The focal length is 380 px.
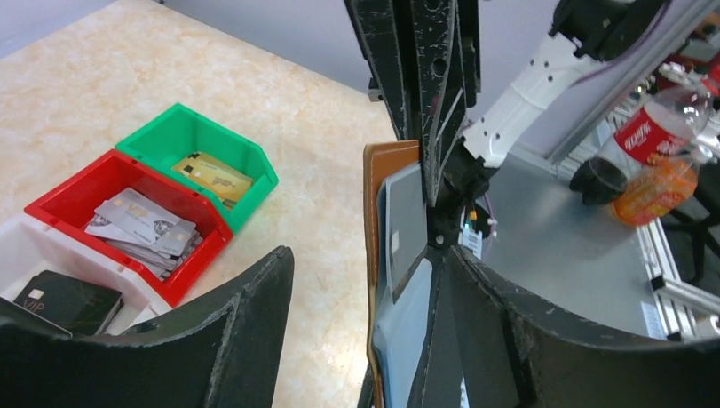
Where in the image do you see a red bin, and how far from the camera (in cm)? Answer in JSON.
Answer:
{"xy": [72, 193], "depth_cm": 44.7}

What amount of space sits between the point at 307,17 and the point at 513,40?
437mm

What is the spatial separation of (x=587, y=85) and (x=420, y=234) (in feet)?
2.473

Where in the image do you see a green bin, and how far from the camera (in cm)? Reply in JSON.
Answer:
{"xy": [175, 135], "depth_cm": 58.0}

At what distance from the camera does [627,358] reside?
0.049 metres

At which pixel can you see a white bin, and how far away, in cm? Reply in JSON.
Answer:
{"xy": [5, 260], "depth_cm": 40.7}

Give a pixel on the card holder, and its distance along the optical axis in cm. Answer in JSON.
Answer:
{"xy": [376, 260], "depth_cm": 15.3}

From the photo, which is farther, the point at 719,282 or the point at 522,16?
the point at 719,282

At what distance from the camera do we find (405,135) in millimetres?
223

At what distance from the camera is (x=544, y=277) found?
676mm

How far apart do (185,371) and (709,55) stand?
1.172m

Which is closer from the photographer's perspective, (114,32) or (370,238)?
(370,238)

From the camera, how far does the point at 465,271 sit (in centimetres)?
12.4

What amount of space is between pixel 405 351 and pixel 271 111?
628 mm

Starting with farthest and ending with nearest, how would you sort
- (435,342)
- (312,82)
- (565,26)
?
(312,82) > (435,342) > (565,26)

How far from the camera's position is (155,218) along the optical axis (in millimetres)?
501

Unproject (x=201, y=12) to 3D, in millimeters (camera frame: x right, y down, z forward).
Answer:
(-372, -447, 905)

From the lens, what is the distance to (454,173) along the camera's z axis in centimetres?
60.5

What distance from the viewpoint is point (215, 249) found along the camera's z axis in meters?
0.496

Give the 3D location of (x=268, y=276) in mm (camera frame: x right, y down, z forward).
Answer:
(-28, 22, 120)

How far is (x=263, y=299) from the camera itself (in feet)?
0.371
